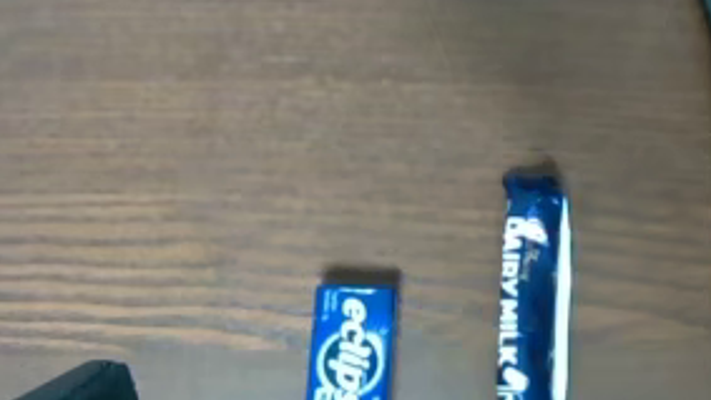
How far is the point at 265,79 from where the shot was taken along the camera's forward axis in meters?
0.464

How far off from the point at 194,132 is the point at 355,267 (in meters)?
0.115

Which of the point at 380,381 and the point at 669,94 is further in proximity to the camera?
the point at 669,94

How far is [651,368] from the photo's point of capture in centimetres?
41.2

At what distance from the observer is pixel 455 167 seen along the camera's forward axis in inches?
17.46

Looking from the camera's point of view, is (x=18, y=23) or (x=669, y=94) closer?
(x=669, y=94)

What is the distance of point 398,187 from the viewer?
0.445 metres

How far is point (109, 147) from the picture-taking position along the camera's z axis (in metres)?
0.466

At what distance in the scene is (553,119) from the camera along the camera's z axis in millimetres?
442

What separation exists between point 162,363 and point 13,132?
149mm

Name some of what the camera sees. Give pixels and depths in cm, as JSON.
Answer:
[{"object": "pack", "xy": [355, 363], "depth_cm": 40.7}, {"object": "bar", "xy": [533, 305], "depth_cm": 40.1}]

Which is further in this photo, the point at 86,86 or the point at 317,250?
the point at 86,86

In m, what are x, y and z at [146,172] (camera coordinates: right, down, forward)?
(-0.107, -0.016, 0.461)

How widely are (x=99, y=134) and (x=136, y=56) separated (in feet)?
0.155

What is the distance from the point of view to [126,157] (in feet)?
1.521

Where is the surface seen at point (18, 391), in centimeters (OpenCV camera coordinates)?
(-16.0, 9.1, 44.5)

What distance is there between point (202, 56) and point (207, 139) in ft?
0.158

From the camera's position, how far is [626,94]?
1.447 feet
